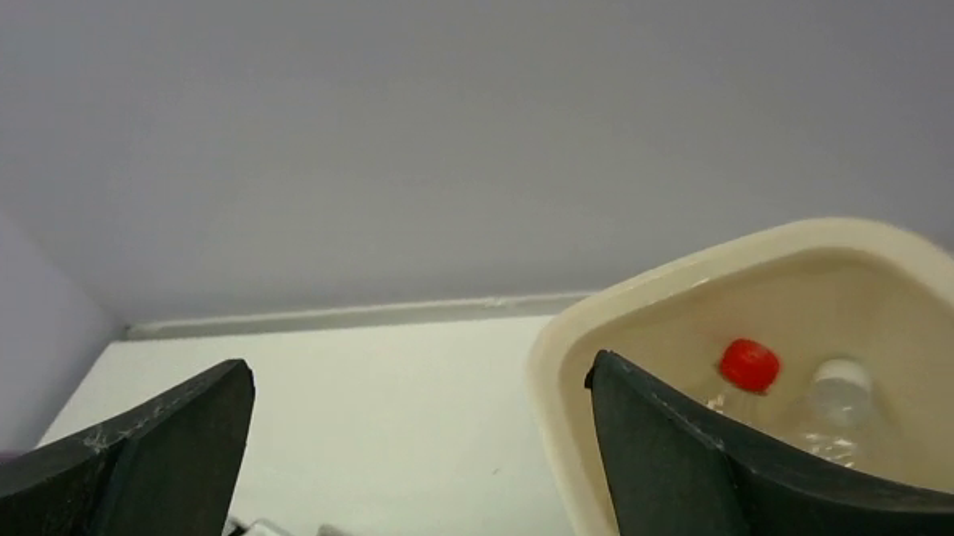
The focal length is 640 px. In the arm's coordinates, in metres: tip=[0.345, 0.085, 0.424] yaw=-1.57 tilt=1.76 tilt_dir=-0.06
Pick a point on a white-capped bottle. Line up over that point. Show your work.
White-capped bottle: at (839, 387)
Where the gripper would land: below the image
Gap right in the image: about 0.170 m
Gap up in the image: about 0.145 m
Image right, in the arm's axes = (cos(yaw), sin(yaw)) = (cos(-1.57), sin(-1.57)) = (0.001, -1.000)
Image up, in the arm's axes = (-sin(yaw), cos(yaw)) = (1.000, 0.001)
Move = gap right * image right + gap up * image up = 0.170 * (0.001, -1.000) + 0.145 * (1.000, 0.001) = (0.145, -0.170) m
Target = tip + move = (0.345, 0.085) + (0.145, -0.170) = (0.490, -0.085) m
Length of the move = sqrt(0.145^2 + (-0.170)^2) = 0.223 m
Lined up before the move (within 0.02 m)? 0.223 >= 0.02, so no
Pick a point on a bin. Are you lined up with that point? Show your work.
Bin: at (569, 427)
Where the gripper would land: below the image
Gap right in the image: about 0.020 m
Gap up in the image: about 0.084 m
Image right, in the arm's axes = (cos(yaw), sin(yaw)) = (cos(-1.57), sin(-1.57)) = (0.001, -1.000)
Image up, in the arm's axes = (-sin(yaw), cos(yaw)) = (1.000, 0.001)
Move = gap right * image right + gap up * image up = 0.020 * (0.001, -1.000) + 0.084 * (1.000, 0.001) = (0.084, -0.020) m
Target = tip + move = (0.345, 0.085) + (0.084, -0.020) = (0.429, 0.065) m
Length of the move = sqrt(0.084^2 + (-0.020)^2) = 0.086 m
Lined up (within 0.02 m)? 0.086 >= 0.02, so no
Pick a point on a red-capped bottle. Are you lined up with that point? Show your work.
Red-capped bottle: at (749, 365)
Where the gripper would land: below the image
Gap right in the image: about 0.118 m
Gap up in the image: about 0.139 m
Image right, in the arm's axes = (cos(yaw), sin(yaw)) = (cos(-1.57), sin(-1.57)) = (0.001, -1.000)
Image up, in the arm's axes = (-sin(yaw), cos(yaw)) = (1.000, 0.001)
Move = gap right * image right + gap up * image up = 0.118 * (0.001, -1.000) + 0.139 * (1.000, 0.001) = (0.139, -0.118) m
Target = tip + move = (0.345, 0.085) + (0.139, -0.118) = (0.484, -0.033) m
Length of the move = sqrt(0.139^2 + (-0.118)^2) = 0.182 m
Lined up (within 0.02 m)? 0.182 >= 0.02, so no
